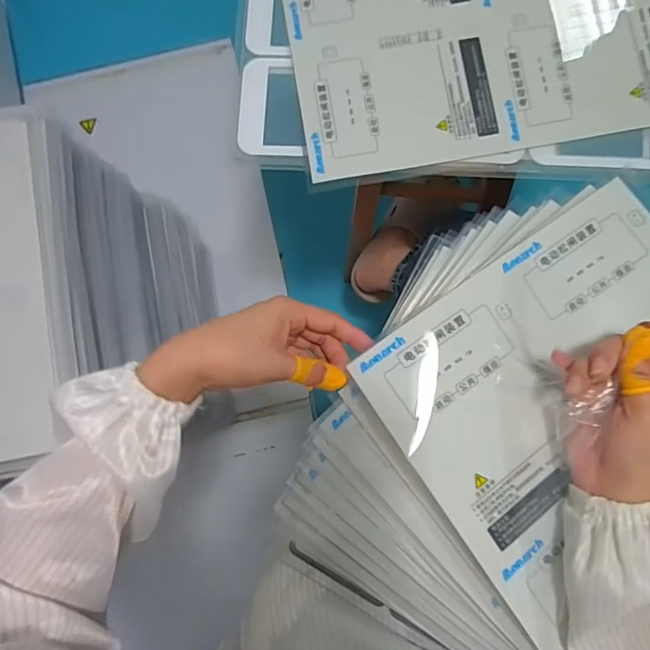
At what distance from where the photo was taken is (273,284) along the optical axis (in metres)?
1.233

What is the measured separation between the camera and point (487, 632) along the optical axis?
14.20 inches

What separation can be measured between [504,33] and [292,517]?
0.486 meters

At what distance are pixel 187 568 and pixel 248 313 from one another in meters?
0.901

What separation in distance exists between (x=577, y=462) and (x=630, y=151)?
300 millimetres

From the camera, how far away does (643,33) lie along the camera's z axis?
445mm

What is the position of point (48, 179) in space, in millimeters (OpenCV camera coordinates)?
(-314, -166, 606)

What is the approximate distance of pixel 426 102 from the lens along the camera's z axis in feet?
1.510

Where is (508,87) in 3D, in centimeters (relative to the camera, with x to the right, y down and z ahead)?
(17.5, -22.3, 45.3)

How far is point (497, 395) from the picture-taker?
14.34 inches

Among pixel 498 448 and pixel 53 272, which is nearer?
pixel 498 448

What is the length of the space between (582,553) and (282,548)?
0.774 feet

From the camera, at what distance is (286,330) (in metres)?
0.366

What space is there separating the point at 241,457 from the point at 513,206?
0.818 metres

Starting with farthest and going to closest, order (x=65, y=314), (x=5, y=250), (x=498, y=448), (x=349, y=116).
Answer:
(x=5, y=250) > (x=65, y=314) > (x=349, y=116) > (x=498, y=448)

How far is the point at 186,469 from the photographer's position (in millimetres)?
1047

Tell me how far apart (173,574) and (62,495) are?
0.852m

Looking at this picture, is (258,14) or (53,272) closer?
(258,14)

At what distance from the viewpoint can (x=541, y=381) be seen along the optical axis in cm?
36.8

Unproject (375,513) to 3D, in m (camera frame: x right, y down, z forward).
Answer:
(0.044, 0.157, 0.401)

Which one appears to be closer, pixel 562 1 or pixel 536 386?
pixel 536 386

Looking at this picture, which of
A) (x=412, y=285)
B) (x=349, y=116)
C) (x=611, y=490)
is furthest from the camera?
(x=349, y=116)

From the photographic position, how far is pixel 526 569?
0.344 metres
